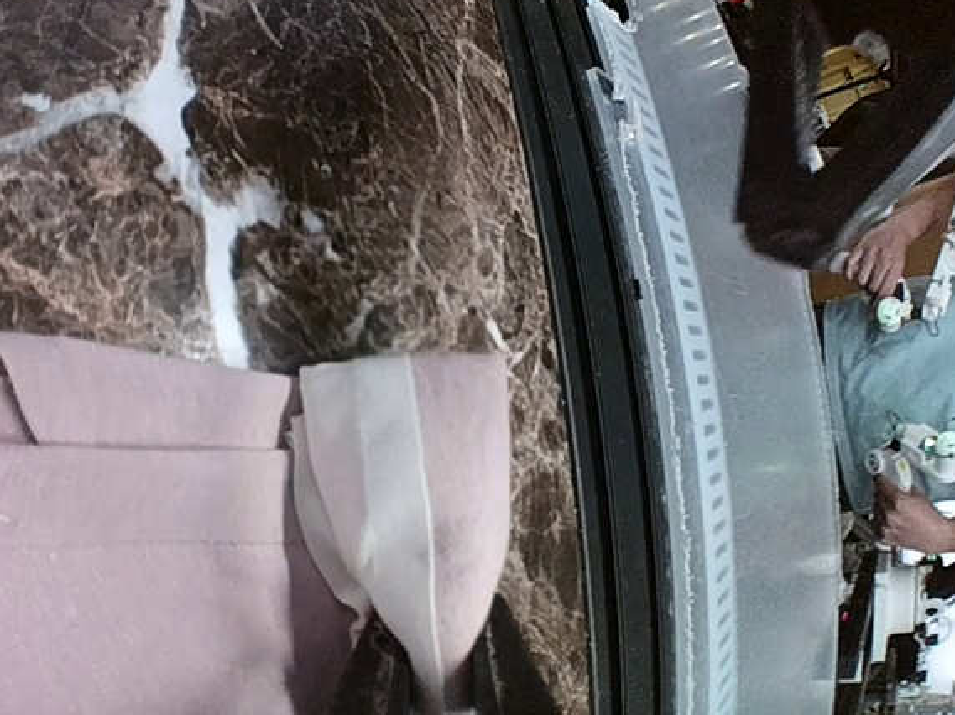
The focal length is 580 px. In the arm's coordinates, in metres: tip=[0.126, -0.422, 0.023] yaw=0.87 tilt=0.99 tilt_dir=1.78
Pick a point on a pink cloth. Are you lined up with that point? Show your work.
Pink cloth: at (108, 559)
Where the gripper would land, going straight down: (389, 607)
Gap right in the picture ≈ -0.055 m
Gap up in the picture ≈ 0.011 m
Picture right, in the arm's axes = (cos(yaw), sin(yaw)) = (cos(0.87), sin(0.87)) = (0.645, 0.764)
Picture up, in the arm's axes = (-sin(yaw), cos(yaw)) = (-0.764, 0.645)
Move = gap right * picture right + gap up * picture up = -0.055 * (0.645, 0.764) + 0.011 * (-0.764, 0.645) = (-0.044, -0.035) m
Target = tip + move = (0.126, -0.422) + (-0.044, -0.035) = (0.082, -0.457) m
Distance to move = sqrt((-0.044)^2 + (-0.035)^2) = 0.056 m
Lined up (within 0.02 m)? 0.056 >= 0.02, so no
